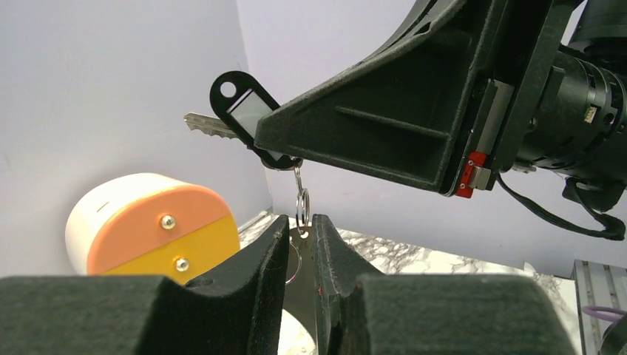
**What's the range from the camera to point 168,77 (cm)? A rough figure will do.**
Around 66 cm.

**Is point 387,256 less than 200 cm from the camera?**
yes

**Does point 302,126 lie farther from the camera than point 390,27?**
no

